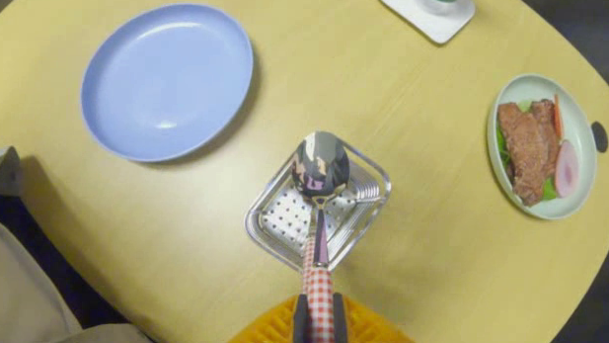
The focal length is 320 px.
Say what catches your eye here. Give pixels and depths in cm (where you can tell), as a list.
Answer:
- spoon (320, 166): 20.1 cm
- blue plate (167, 81): 33.7 cm
- wire cutlery holder (368, 214)

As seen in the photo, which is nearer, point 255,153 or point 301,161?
point 301,161

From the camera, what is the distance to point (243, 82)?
0.33 meters

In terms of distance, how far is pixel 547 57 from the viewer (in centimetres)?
36.6

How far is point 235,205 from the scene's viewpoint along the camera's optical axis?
0.33 meters

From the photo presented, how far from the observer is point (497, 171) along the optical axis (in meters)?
0.33

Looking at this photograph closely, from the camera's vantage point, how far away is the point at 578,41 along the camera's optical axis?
0.40 metres

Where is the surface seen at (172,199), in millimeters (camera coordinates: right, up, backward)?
(-143, -34, -328)

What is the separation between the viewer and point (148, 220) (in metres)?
0.32

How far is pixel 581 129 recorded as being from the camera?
0.34 metres

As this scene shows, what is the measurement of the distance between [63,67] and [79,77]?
5.0 centimetres

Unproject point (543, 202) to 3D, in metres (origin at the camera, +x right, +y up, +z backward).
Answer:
(0.305, -0.046, -0.331)

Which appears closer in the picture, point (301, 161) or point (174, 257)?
point (301, 161)

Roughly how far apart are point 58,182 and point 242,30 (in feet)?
1.03

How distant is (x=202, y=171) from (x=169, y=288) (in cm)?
15.4

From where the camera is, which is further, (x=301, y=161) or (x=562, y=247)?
(x=562, y=247)

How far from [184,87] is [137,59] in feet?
0.28

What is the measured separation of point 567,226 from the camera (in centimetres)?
33.4
